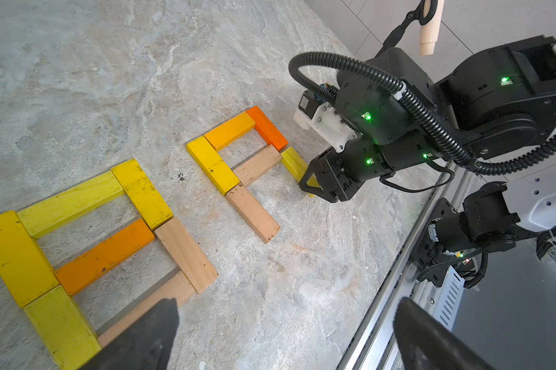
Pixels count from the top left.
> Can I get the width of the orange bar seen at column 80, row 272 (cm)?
2.9 cm
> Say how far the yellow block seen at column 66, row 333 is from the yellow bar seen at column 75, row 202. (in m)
0.123 m
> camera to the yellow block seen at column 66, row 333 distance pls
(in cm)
21.0 cm
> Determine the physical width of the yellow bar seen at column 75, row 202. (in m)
0.033 m
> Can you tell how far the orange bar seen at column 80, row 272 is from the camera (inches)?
9.1 in
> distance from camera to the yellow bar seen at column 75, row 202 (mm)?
255 mm
